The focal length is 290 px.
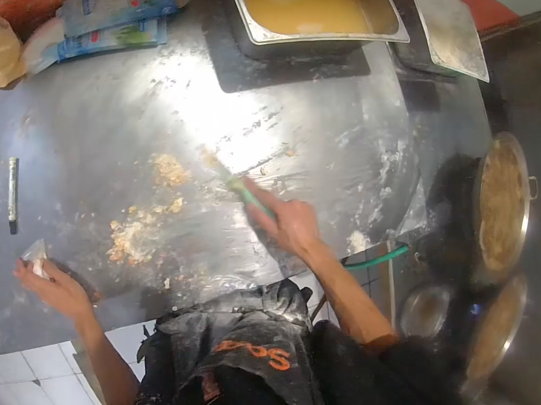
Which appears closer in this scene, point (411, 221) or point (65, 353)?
point (411, 221)

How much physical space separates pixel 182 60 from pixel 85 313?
48.8 cm

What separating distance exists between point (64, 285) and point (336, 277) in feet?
1.50

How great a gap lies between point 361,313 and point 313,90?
1.429 ft

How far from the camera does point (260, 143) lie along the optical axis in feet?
1.75

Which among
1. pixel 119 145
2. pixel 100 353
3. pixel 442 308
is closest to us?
pixel 100 353

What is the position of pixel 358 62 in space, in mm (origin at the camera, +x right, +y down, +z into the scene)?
(218, -332, 618)

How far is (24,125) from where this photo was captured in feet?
1.30

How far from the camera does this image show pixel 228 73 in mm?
509

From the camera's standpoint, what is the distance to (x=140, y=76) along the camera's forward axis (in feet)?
1.53

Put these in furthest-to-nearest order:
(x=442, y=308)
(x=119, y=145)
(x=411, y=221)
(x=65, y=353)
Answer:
(x=65, y=353), (x=442, y=308), (x=411, y=221), (x=119, y=145)

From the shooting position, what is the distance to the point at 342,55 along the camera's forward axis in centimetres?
59.9

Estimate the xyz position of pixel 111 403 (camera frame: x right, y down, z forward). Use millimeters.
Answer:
(-236, 309, 323)

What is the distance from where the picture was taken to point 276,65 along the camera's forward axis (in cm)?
54.3

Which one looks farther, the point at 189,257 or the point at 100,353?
the point at 189,257

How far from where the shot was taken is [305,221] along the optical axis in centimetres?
48.5

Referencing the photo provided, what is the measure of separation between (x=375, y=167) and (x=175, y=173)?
42.5cm

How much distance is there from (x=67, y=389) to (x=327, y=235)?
6.043ft

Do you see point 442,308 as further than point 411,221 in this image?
Yes

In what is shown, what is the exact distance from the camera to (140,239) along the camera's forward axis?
47.2 centimetres

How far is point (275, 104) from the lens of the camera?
1.785ft

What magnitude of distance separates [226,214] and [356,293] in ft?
0.86

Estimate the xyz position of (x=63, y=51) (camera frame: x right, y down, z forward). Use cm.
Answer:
(-35.7, -29.4, 38.3)
